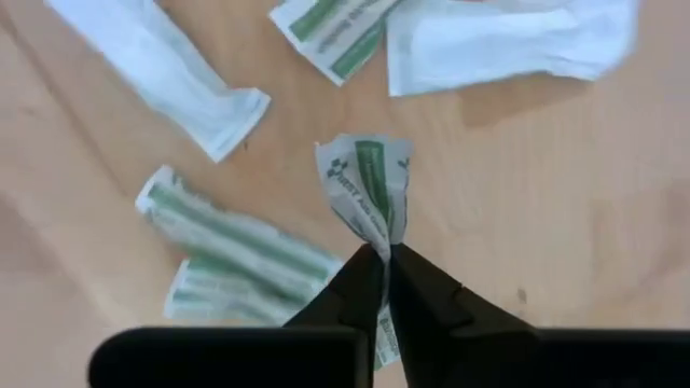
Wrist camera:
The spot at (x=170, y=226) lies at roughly 14.4 cm from the camera.
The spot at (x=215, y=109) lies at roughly 12.6 cm from the camera.
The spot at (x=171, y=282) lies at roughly 15.9 cm from the camera.
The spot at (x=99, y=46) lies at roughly 11.4 cm from the camera.
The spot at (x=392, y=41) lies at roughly 11.9 cm from the camera.
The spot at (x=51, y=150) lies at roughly 13.0 cm from the camera.
